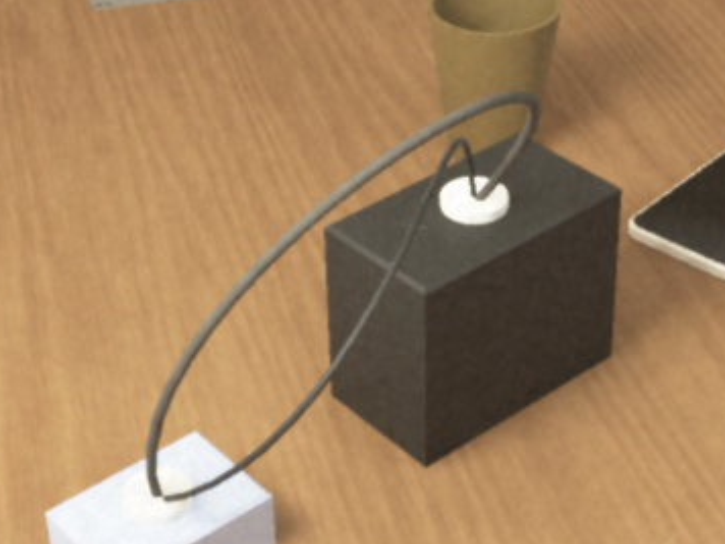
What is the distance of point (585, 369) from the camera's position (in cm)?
83.7

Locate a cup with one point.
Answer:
[491,56]

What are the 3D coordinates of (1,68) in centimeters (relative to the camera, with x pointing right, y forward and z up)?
(-23.1, 109.9, 13.0)

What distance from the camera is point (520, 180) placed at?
0.795 meters

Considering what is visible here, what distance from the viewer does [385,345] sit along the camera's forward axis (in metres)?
0.770

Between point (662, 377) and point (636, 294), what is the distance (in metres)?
0.066

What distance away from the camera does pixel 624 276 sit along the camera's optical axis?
902 millimetres

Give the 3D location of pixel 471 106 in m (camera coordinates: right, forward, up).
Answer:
(0.040, 0.642, 0.061)

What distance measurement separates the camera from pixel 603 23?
1.126 meters

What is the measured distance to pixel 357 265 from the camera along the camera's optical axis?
2.499 ft

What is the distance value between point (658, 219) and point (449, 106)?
0.135 meters

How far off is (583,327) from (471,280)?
9.5 cm

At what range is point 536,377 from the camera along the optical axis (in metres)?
0.812

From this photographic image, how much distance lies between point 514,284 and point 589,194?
0.183 ft

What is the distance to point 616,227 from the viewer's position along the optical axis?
2.627ft
